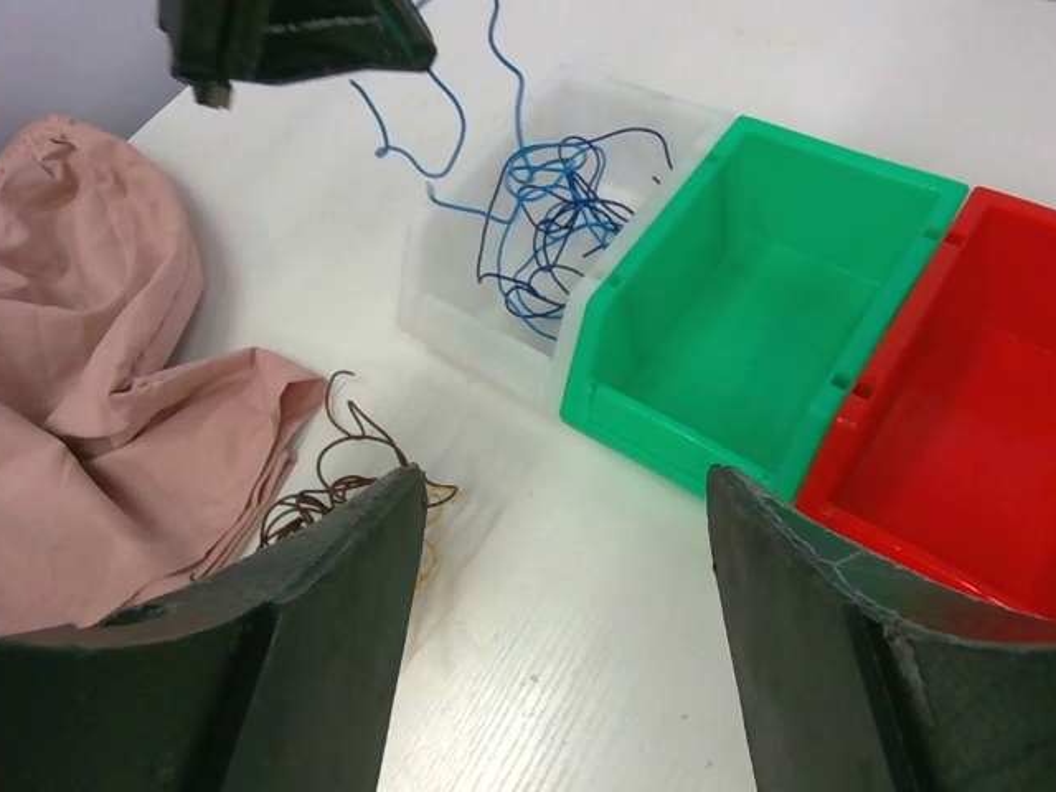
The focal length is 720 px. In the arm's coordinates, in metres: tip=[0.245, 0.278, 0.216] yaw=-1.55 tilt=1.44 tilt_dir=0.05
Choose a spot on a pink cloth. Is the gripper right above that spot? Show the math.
Pink cloth: pixel (80, 466)
Going straight down, the gripper lands at: (658, 670)
Gap right in the image ~ -0.316 m
Gap up in the image ~ 0.115 m
Image right, in the arm's axes = (cos(yaw), sin(yaw)) = (cos(-1.55), sin(-1.55)) = (0.021, -1.000)
Image up, in the arm's axes = (-sin(yaw), cos(yaw)) = (1.000, 0.021)
Move = gap right * image right + gap up * image up = -0.316 * (0.021, -1.000) + 0.115 * (1.000, 0.021) = (0.108, 0.318) m
New position = tip + move = (0.245, 0.278) + (0.108, 0.318) = (0.353, 0.596) m
Length of the move = sqrt(0.108**2 + 0.318**2) = 0.336 m
Lined up (within 0.02 m)? 0.336 >= 0.02, so no
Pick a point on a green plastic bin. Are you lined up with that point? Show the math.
Green plastic bin: pixel (744, 304)
Going straight down, the gripper lands at: (658, 670)
Gap right in the image ~ 0.063 m
Gap up in the image ~ 0.196 m
Image right, in the arm's axes = (cos(yaw), sin(yaw)) = (cos(-1.55), sin(-1.55)) = (0.021, -1.000)
Image up, in the arm's axes = (-sin(yaw), cos(yaw)) = (1.000, 0.021)
Move = gap right * image right + gap up * image up = 0.063 * (0.021, -1.000) + 0.196 * (1.000, 0.021) = (0.197, -0.059) m
New position = tip + move = (0.245, 0.278) + (0.197, -0.059) = (0.442, 0.219) m
Length of the move = sqrt(0.197**2 + (-0.059)**2) = 0.206 m
Lined up (within 0.02 m)? 0.206 >= 0.02, so no
